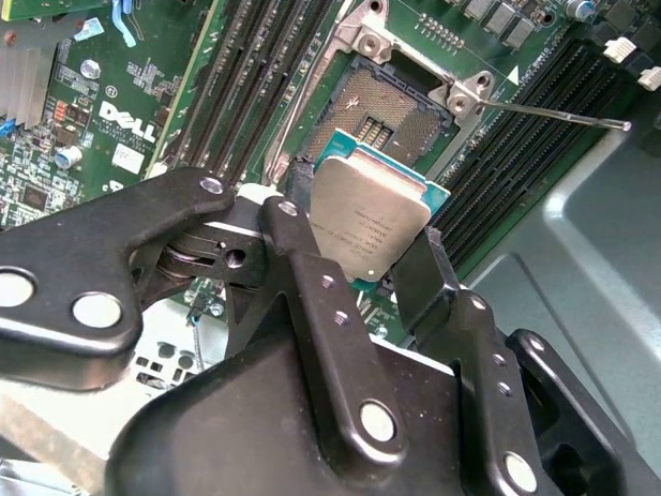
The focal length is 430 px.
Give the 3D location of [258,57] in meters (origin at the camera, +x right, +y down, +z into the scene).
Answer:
(-0.030, -0.079, 0.174)

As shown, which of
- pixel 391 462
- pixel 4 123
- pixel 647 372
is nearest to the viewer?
pixel 391 462

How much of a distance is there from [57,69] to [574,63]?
221 millimetres

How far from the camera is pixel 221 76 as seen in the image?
0.18 metres

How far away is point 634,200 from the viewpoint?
6.80 inches

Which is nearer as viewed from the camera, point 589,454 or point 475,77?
point 589,454

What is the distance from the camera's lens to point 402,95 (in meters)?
0.18

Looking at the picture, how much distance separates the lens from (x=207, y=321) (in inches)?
11.06

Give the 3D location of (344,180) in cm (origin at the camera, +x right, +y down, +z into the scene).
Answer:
(0.5, -2.2, 13.7)

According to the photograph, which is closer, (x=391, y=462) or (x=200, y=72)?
(x=391, y=462)

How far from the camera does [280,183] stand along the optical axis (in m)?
0.20

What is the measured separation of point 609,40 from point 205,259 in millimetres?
165

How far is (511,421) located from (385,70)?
0.479 feet

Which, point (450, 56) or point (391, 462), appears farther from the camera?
point (450, 56)

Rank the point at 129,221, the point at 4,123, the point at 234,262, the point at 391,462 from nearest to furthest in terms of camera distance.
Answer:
the point at 391,462 → the point at 129,221 → the point at 234,262 → the point at 4,123

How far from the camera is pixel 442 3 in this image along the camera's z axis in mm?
166

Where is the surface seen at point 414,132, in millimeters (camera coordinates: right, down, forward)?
(38, -53, 192)

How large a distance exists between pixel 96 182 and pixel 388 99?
14.8cm

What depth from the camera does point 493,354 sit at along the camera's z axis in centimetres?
9.6

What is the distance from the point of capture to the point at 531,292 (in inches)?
7.65

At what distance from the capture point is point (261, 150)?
199 mm

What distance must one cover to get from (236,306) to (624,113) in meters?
0.19
